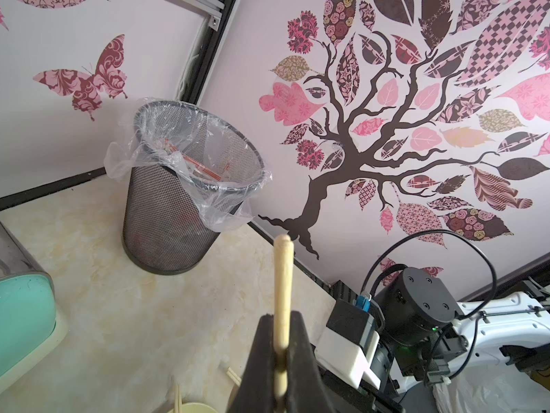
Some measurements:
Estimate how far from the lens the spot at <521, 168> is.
approx. 53.1 cm
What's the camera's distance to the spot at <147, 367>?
approx. 38.7 cm
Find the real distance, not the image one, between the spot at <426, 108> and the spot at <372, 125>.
approx. 12.2 cm
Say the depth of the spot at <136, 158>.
approx. 31.5 cm
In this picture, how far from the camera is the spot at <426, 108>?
approx. 54.8 cm
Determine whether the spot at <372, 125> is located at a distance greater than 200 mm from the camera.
yes
